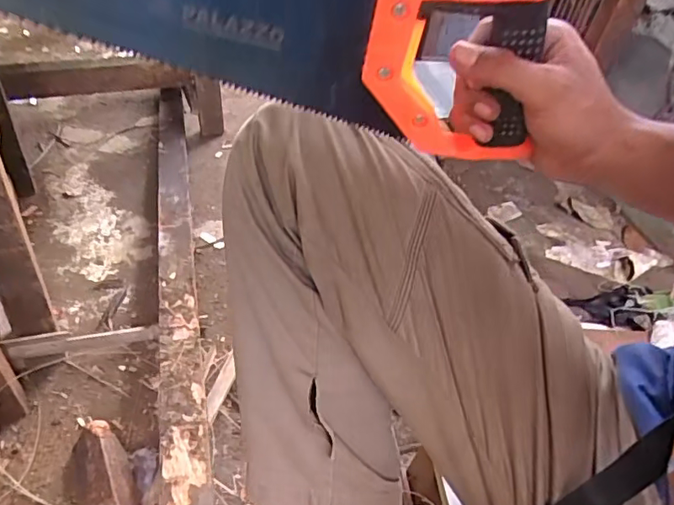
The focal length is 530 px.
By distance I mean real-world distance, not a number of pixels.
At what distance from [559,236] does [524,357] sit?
0.830 m

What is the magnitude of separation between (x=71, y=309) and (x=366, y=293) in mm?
706

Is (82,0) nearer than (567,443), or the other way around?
(82,0)

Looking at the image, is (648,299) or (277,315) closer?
(277,315)

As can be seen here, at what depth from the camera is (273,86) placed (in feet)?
1.144

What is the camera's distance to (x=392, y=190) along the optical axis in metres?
0.394

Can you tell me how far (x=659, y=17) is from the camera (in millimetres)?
1195

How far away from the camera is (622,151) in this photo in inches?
13.51

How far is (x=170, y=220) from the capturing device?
0.987m

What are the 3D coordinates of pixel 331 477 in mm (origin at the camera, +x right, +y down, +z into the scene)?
(-5, 205, 466)

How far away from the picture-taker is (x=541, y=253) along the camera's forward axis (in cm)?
112.9

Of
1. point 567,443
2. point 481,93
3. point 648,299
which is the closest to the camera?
point 481,93

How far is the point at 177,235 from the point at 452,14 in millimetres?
728

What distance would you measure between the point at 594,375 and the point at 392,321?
166mm

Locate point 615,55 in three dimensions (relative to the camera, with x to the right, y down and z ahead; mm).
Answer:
(556, -389, 1142)

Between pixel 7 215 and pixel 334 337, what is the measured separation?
1.531ft

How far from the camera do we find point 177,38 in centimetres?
32.0

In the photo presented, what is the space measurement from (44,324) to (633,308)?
38.86 inches

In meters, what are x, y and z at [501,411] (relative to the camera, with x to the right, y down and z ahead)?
(0.120, 0.118, 0.387)

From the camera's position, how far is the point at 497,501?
377mm

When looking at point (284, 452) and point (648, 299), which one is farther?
point (648, 299)

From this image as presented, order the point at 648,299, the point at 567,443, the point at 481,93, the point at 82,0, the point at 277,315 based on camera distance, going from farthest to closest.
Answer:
the point at 648,299, the point at 277,315, the point at 567,443, the point at 481,93, the point at 82,0

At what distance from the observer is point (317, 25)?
0.322 metres
